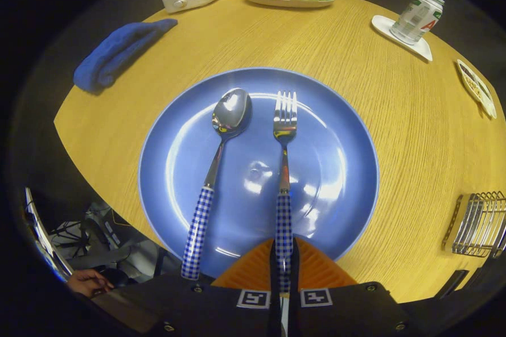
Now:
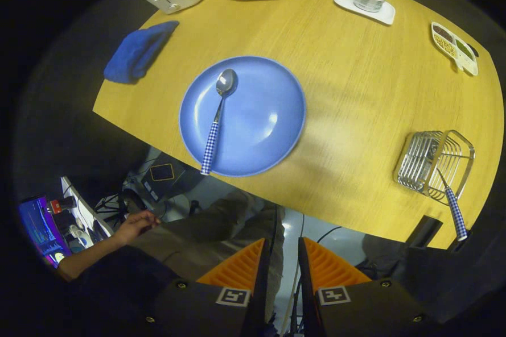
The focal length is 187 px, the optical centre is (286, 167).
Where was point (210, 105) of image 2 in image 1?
[198, 147]
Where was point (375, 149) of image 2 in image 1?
[434, 220]
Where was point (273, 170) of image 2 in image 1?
hidden
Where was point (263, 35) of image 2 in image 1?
[293, 48]
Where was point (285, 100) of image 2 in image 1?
[336, 153]
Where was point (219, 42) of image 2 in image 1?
[225, 48]
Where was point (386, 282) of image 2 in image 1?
on the gripper
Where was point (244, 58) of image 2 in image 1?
[271, 71]
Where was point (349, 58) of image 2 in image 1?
[404, 98]
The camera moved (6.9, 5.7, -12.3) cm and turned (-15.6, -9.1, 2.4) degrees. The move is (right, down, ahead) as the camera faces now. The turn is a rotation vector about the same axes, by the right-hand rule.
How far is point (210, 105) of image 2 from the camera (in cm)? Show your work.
Match in image 1: (198, 147)
Lens distortion: too large to triangulate
Depth ~ 27.7 cm
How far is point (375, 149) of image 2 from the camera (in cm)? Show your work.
Match in image 1: (434, 220)
Lens distortion: too large to triangulate
Depth ~ 27.4 cm
